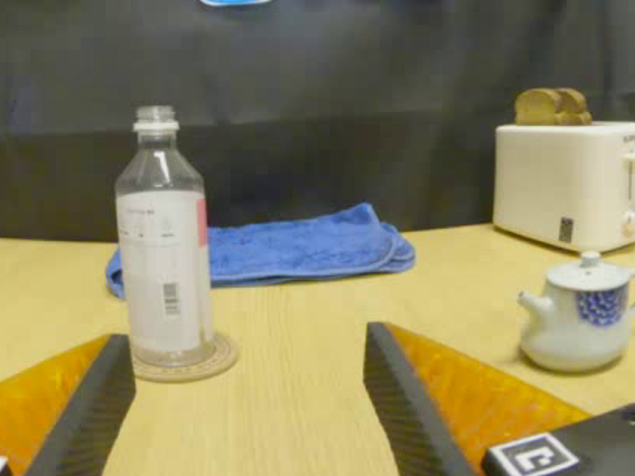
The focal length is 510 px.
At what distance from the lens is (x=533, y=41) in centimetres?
71.2

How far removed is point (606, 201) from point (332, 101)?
402 millimetres

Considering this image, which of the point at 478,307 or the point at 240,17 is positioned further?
the point at 240,17

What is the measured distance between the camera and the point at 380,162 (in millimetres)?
718

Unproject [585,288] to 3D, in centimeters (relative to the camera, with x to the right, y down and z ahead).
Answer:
(18.0, 4.9, 30.1)

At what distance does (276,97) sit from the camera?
2.157ft

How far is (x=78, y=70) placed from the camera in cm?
60.2

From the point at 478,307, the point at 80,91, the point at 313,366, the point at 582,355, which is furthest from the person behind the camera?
the point at 80,91

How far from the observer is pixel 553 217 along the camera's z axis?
1.972 ft

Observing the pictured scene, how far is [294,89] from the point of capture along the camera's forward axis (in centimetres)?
65.8

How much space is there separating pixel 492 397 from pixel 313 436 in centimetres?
19.7

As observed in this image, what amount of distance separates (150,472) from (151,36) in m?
0.611

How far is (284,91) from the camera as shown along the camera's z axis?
65.6cm

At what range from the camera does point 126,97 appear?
62.6 centimetres

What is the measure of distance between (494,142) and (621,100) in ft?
0.998

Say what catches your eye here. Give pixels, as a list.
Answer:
- clear plastic water bottle (164, 235)

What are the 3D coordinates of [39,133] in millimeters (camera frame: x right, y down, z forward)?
(-399, -157, 620)

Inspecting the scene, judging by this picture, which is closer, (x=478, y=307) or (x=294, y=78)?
(x=478, y=307)
